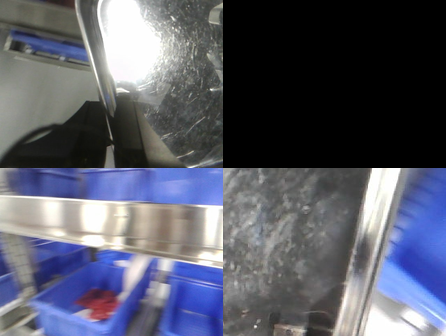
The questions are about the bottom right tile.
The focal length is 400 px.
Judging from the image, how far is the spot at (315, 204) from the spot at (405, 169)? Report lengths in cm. About 3.6 centimetres
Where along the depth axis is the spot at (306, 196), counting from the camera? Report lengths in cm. About 14.5 centimetres
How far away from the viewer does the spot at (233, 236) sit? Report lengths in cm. About 14.9 centimetres
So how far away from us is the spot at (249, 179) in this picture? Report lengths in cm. About 14.7 centimetres
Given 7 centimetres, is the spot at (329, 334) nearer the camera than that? No
